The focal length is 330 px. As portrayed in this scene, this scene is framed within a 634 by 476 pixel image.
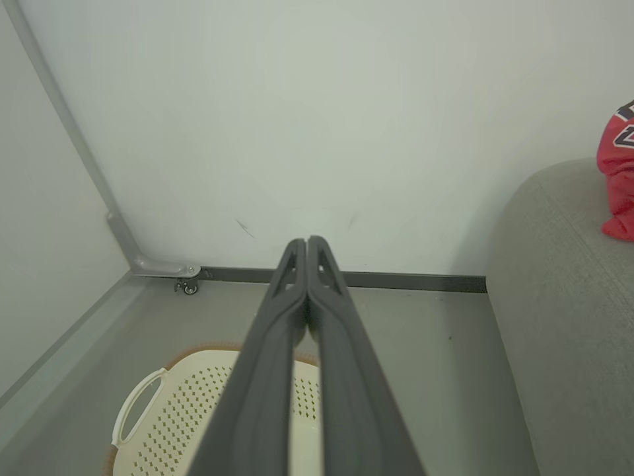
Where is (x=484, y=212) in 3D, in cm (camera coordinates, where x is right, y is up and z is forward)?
(30.3, 4.6, 61.7)

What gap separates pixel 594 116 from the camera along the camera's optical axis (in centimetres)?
49.6

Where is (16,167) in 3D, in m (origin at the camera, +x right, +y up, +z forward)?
(-0.569, 0.134, 0.556)

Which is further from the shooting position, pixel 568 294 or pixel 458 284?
pixel 458 284

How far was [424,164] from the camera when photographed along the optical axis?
0.587m

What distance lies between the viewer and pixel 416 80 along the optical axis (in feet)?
1.686

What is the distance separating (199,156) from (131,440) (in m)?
0.509

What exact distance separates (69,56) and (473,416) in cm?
96.8

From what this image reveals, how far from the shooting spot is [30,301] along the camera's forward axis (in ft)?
1.933

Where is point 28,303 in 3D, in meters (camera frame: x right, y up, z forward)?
(-0.567, -0.130, 0.585)

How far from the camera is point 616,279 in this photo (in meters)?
0.304

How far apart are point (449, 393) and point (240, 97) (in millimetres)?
624

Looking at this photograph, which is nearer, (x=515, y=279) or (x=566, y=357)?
(x=566, y=357)

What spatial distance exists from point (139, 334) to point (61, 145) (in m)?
0.457

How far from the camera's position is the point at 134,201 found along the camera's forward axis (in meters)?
0.768

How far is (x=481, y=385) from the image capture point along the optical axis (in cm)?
55.9

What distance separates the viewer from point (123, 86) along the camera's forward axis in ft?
1.976

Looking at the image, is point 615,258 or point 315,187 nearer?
point 615,258

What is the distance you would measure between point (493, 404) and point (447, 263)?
0.883ft

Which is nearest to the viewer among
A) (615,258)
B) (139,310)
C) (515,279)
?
(615,258)

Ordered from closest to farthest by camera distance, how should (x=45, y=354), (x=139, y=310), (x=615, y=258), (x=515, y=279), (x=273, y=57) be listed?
(x=615, y=258) < (x=515, y=279) < (x=273, y=57) < (x=45, y=354) < (x=139, y=310)

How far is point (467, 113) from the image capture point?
1.727 ft

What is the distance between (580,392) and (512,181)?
372mm
